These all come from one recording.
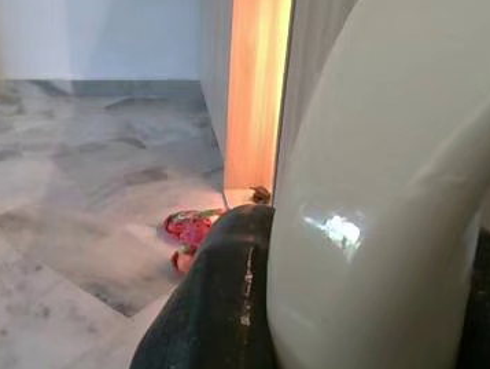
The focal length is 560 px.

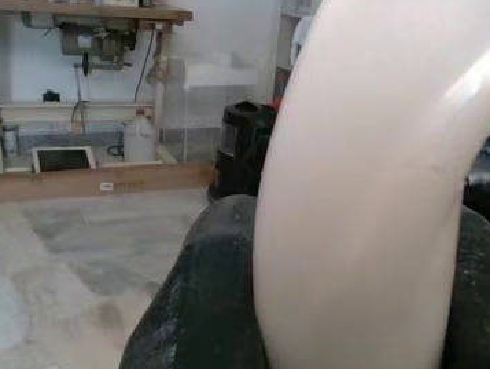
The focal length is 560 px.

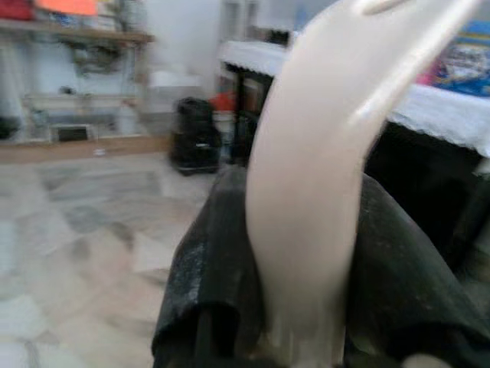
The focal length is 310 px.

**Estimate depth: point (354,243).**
about 0.06 m

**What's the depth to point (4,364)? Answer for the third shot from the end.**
about 1.08 m

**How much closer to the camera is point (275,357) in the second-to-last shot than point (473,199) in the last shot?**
0.88 m

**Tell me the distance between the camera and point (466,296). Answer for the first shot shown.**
about 0.06 m

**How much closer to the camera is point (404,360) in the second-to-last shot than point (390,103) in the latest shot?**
0.02 m

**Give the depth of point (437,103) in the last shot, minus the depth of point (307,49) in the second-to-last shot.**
0.82 m

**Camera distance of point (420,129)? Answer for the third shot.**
about 0.95 m

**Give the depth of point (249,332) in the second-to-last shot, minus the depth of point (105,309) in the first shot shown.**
-1.18 m

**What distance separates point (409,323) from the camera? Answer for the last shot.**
about 0.08 m

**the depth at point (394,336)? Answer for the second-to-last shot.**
about 0.06 m

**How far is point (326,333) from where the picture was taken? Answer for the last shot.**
about 0.06 m

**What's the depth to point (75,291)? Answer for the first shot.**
about 1.29 m

